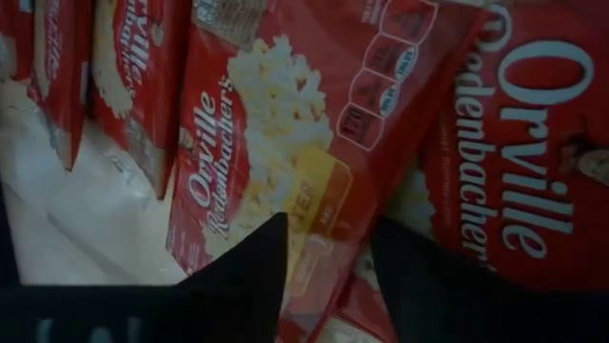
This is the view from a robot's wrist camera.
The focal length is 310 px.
Operator: The gripper should point straight at the topmost red bag located at [309, 70]. How far must it move in each in-plane direction?
Robot: 0.9 cm left; 5.3 cm up
Operator: Does the popcorn bag located at [140, 38] lie closer than 9 cm to the tips of the claw?
Robot: no
Operator: How far should the end effector advance along its axis to be level with the topmost red bag located at [309, 70]?
Robot: 0.8 cm
